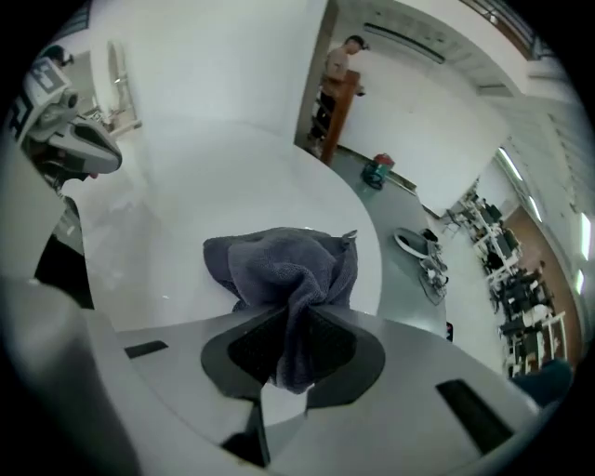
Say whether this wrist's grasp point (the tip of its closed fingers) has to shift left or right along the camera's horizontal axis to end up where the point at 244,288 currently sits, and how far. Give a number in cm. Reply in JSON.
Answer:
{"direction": "left", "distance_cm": 4.1}

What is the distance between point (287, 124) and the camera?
40.8cm

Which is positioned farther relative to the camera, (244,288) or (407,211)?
(407,211)

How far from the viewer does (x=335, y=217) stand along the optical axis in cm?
19.6

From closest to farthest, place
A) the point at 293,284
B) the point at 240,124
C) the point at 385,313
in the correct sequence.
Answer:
the point at 293,284 → the point at 240,124 → the point at 385,313

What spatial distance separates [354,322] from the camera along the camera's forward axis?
7.1cm

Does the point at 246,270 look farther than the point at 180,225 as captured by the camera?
No

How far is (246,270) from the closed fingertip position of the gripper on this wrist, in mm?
45

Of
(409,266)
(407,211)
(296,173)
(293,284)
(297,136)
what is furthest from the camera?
(407,211)

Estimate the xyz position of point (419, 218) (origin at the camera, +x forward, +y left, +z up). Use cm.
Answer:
(186.2, -195.7, 24.9)

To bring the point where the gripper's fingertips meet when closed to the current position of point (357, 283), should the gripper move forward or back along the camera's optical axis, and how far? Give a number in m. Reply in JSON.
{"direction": "forward", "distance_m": 0.037}

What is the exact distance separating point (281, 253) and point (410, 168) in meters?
3.452

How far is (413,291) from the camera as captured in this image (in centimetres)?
111.4

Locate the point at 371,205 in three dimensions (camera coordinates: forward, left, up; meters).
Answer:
(1.733, -0.964, 0.378)

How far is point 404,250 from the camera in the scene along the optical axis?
139.4 cm

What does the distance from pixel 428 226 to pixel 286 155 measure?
8.593 feet

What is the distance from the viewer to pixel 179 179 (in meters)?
0.182

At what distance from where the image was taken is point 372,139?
2.321m

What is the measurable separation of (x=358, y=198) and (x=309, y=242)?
16.7cm

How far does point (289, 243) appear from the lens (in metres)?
0.124

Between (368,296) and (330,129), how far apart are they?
6.654 ft

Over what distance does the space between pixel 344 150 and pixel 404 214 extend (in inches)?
74.32

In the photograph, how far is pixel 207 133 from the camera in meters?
0.309

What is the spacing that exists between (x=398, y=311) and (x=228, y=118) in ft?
5.558

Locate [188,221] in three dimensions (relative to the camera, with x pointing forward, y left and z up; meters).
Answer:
(0.144, 0.134, 0.015)

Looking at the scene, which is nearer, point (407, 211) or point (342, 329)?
point (342, 329)

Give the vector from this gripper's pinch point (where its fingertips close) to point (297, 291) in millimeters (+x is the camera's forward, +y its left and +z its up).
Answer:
(-3, -5, 9)
